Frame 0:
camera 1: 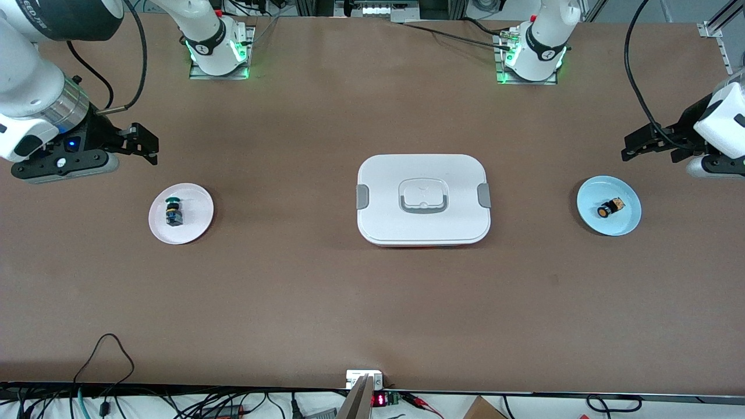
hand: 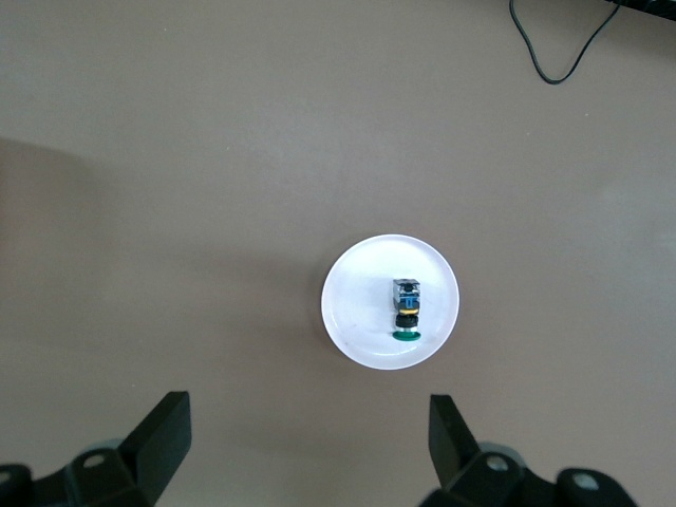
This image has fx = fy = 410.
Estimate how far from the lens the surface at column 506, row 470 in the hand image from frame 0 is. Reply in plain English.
The depth is 10.1 centimetres.
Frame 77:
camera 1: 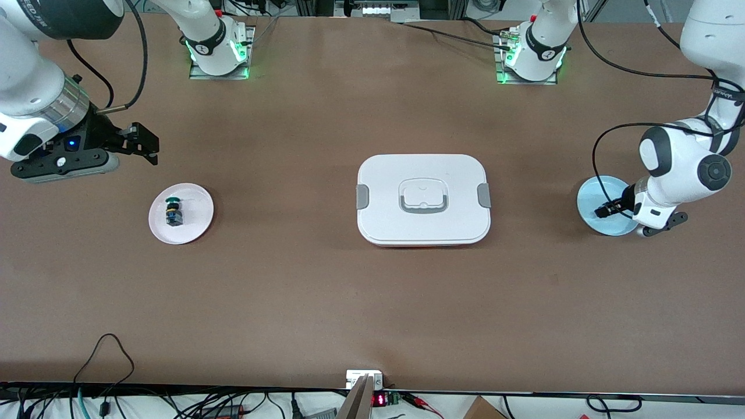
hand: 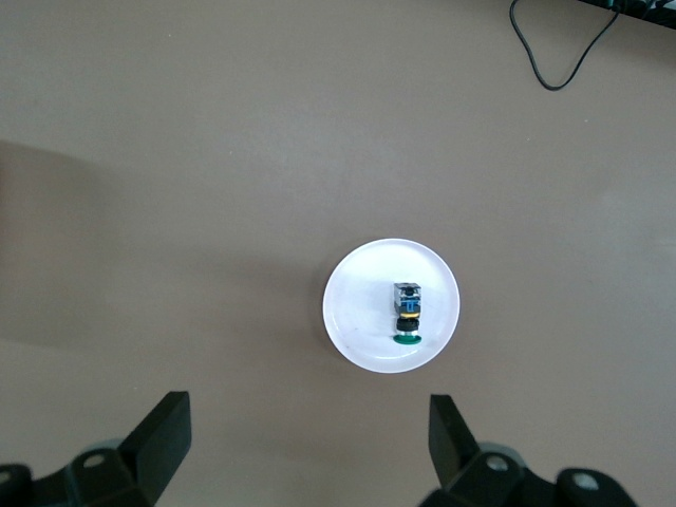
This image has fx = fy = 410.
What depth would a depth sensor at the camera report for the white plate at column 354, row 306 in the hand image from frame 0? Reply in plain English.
55.2 centimetres, roughly.
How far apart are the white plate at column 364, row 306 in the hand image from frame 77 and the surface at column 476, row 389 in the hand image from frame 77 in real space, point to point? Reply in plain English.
Just about 20.5 centimetres.
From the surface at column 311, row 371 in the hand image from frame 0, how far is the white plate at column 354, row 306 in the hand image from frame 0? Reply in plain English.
They're about 11.0 centimetres apart.
